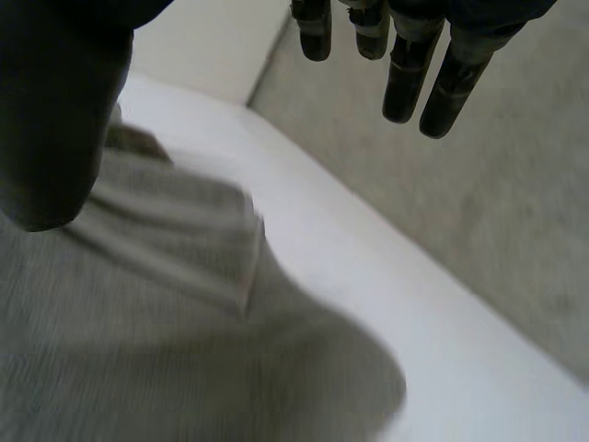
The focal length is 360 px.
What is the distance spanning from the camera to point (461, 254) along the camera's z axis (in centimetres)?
60.3

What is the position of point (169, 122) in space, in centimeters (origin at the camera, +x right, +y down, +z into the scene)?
(-18.0, -14.2, 53.6)

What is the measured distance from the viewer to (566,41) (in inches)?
20.17

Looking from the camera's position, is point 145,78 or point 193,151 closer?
point 193,151

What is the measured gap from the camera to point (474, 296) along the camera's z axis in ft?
1.906

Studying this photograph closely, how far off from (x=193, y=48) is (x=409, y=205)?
542mm

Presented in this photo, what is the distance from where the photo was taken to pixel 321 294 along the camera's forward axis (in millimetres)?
351

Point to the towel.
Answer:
(148,332)

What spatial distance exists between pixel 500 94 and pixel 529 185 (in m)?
0.151

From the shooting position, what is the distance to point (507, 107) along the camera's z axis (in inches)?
22.04

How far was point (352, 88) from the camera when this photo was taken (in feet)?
2.454

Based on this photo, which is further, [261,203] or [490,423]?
[261,203]

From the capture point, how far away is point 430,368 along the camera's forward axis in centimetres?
33.8

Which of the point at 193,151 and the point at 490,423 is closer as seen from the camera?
the point at 490,423

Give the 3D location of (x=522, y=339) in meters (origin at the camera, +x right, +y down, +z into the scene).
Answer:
(0.340, 0.178, 0.528)

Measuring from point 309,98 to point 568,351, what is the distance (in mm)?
657

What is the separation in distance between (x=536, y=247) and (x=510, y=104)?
222mm

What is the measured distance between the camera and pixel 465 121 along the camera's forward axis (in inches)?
23.63
